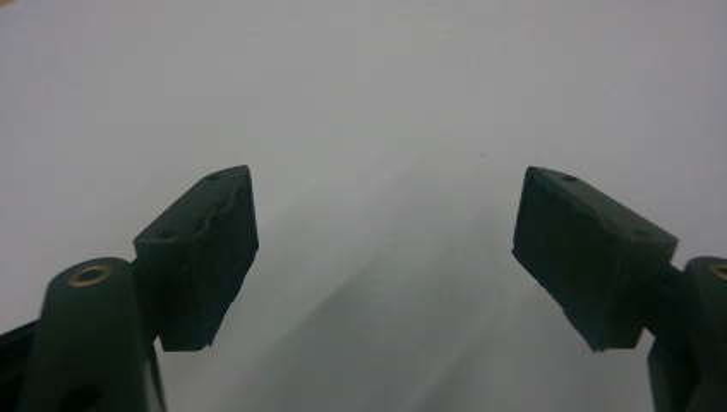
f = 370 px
pixel (612, 129) distance to camera = 14.7 cm
pixel (30, 88) distance to camera = 21.7 cm
pixel (258, 191) distance to camera = 15.1 cm
pixel (319, 364) distance to camera = 11.1 cm
pixel (60, 277) distance to camera = 6.8 cm
pixel (506, 302) distance to camera = 11.5 cm
camera range to pixel (542, 297) = 11.4 cm
pixel (506, 302)–pixel (258, 191) distance = 10.1 cm
